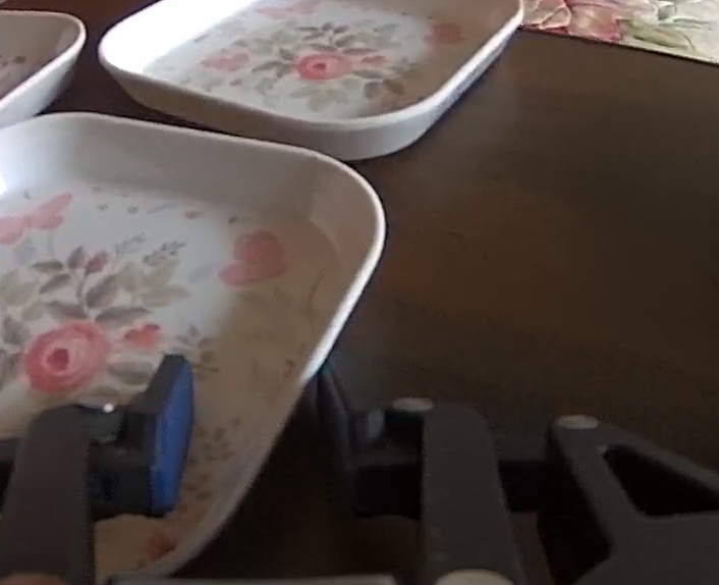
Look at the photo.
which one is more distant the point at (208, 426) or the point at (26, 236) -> point at (26, 236)
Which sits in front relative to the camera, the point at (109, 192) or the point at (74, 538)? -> point at (74, 538)
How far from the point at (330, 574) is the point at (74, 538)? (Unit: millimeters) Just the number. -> 87
